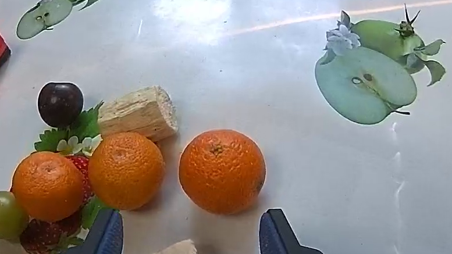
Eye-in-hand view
(1) Reading the photo row by row from the top, which of the dark fruit at (58, 98) or the orange at (223, 169) would you reach first?
Solution: the dark fruit
(2) Which of the dark fruit at (58, 98) or the orange at (223, 169) survives longer if the picture is cropped downward from its top?
Solution: the orange
(3) If the image were spun a whole turn in its own plane, would the orange at (223, 169) lie to the right or left of the dark fruit at (58, 98)?
Solution: right
(4) Which arrow key, left or right, moves a cursor on this image from the dark fruit at (58, 98) toward the orange at (223, 169)?
Solution: right
